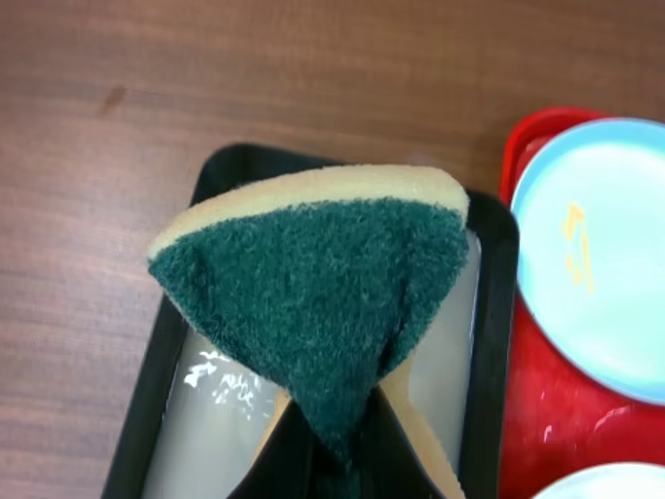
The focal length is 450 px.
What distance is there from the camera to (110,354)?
0.877 ft

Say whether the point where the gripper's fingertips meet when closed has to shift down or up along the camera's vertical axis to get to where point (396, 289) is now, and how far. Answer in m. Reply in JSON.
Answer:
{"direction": "up", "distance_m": 0.027}

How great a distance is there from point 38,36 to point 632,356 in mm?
462

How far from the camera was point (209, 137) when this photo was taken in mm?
311

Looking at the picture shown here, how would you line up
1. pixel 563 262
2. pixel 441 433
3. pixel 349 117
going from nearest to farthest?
pixel 441 433, pixel 563 262, pixel 349 117

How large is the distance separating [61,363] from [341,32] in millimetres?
295

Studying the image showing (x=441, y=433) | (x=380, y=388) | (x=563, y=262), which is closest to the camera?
(x=380, y=388)

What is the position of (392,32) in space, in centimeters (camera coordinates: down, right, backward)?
(-16.6, 4.6, -34.3)

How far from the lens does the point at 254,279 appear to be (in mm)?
72

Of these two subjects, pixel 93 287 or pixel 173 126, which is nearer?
pixel 93 287

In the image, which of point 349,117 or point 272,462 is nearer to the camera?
point 272,462

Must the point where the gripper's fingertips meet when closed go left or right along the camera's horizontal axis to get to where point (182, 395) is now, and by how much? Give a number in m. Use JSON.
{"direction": "left", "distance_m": 0.088}

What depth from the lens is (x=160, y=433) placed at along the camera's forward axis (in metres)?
0.254

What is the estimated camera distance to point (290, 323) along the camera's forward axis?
74 millimetres

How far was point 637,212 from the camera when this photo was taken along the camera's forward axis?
30.2 cm

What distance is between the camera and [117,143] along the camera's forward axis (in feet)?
1.008

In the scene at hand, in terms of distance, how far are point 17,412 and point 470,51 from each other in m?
0.384

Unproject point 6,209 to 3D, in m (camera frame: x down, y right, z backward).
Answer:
(-0.025, -0.209, -0.290)

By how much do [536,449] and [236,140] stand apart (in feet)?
0.896

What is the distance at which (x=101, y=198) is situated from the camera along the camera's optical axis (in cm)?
29.5

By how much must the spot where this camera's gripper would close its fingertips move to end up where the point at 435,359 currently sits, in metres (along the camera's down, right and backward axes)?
(0.033, 0.062, -0.177)

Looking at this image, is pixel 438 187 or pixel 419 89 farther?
pixel 419 89

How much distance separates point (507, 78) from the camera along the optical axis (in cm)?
33.6

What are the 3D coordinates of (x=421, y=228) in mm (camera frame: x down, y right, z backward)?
(-3, 14, -70)

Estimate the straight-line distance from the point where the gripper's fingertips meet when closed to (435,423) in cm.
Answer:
18.9

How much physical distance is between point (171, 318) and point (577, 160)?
0.934ft

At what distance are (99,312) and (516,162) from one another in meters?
0.289
